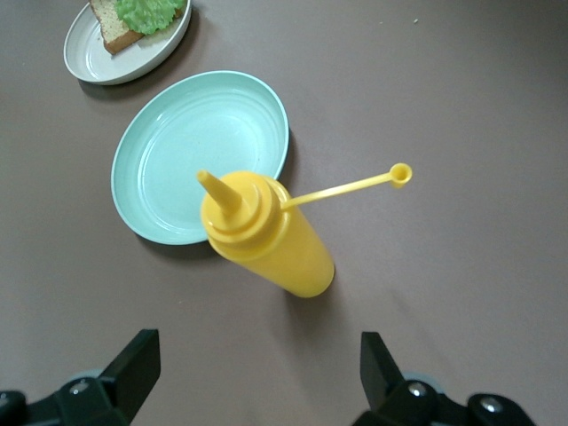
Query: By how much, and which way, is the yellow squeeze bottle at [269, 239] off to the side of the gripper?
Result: Right 0.3 centimeters
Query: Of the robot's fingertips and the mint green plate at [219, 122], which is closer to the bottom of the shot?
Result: The robot's fingertips
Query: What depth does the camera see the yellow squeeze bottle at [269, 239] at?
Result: Approx. 16.3 centimeters
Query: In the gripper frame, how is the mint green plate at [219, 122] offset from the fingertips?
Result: Left 6.1 centimeters / up 13.6 centimeters / forward 23.2 centimeters
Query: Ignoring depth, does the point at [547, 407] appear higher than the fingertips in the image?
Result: No
